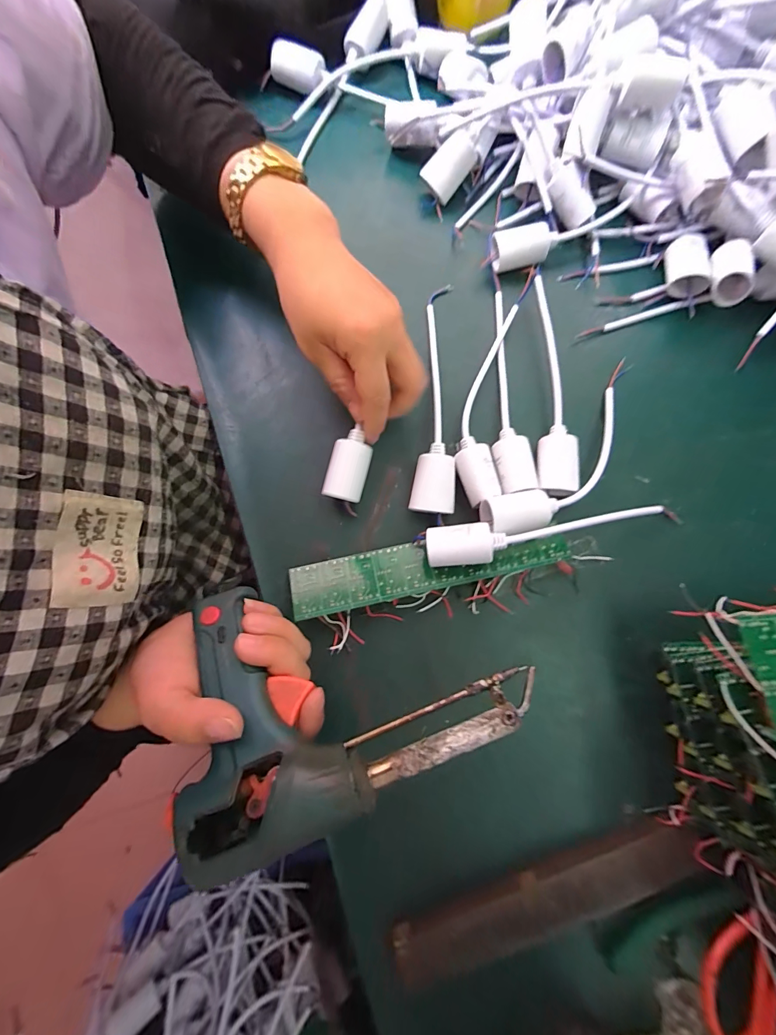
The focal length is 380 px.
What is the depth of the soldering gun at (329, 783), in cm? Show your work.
Edges: (201, 688), (532, 688)
Physical span ≈ 18.0 cm
Span in the image = 532 - 201 = 331 px
Depth = focal length * physical span / span in the image = 380 * 18.0 / 331 = 20.7 cm
